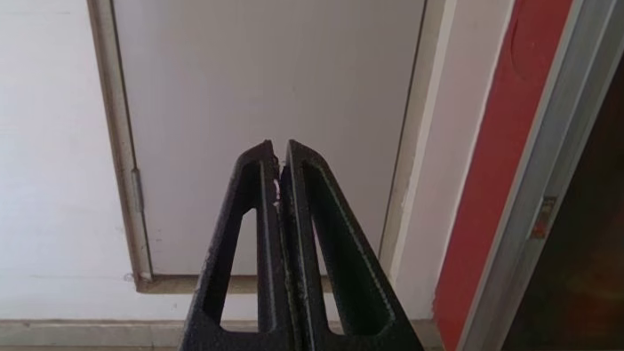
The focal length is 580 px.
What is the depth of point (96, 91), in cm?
102.7
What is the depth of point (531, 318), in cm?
107.7
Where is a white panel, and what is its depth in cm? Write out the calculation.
Location: (272, 35)
Edge pixels: (123, 65), (412, 65)
Span in the image = 412 - 123 = 289 px
True span: about 51.1 cm
Depth = focal length * true span / span in the image = 580 * 51.1 / 289 = 102.6 cm
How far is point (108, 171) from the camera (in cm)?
113.6
